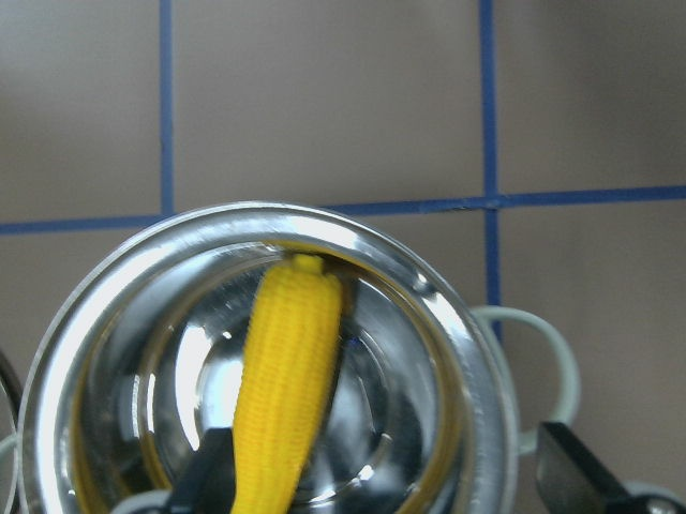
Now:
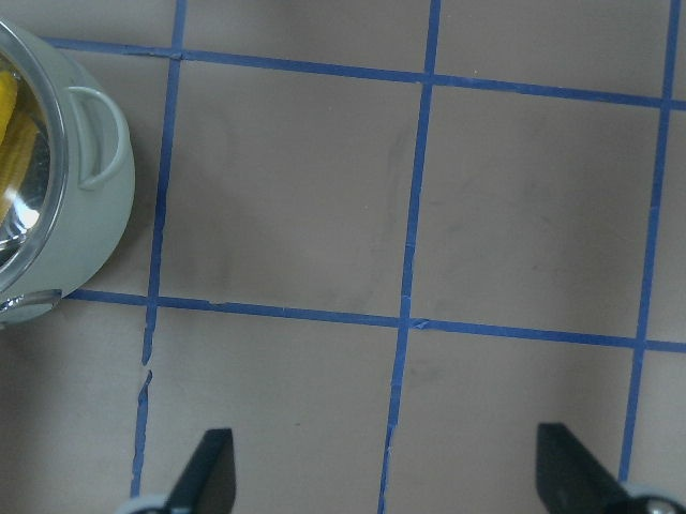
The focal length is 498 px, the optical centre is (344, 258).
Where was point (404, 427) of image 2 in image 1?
out of view
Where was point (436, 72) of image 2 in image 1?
out of view
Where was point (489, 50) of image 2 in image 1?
out of view
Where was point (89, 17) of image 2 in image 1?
[373, 173]
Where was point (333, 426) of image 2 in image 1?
out of view
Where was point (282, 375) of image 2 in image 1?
out of view
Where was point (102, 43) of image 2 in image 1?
[393, 203]
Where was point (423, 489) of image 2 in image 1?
out of view
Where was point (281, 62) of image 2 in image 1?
[632, 192]
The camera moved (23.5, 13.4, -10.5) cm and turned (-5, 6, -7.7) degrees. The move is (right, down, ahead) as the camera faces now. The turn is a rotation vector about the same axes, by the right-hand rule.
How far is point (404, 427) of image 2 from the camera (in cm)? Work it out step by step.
In image 1: out of view, so can't triangulate
Depth by eye ≈ 49.3 cm
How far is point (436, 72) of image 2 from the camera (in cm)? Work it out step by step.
In image 1: out of view, so can't triangulate
Depth by eye ≈ 47.7 cm
